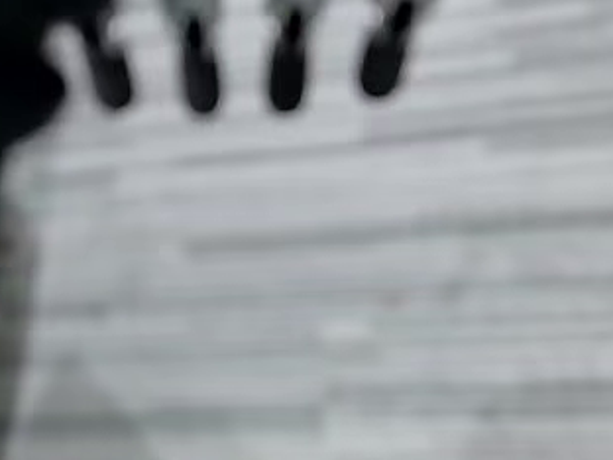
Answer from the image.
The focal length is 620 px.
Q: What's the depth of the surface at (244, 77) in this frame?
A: 28.0 inches
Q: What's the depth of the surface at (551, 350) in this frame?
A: 22.7 inches
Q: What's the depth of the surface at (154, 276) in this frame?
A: 25.3 inches
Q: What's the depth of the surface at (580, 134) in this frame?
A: 25.3 inches
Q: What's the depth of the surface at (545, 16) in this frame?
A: 27.1 inches
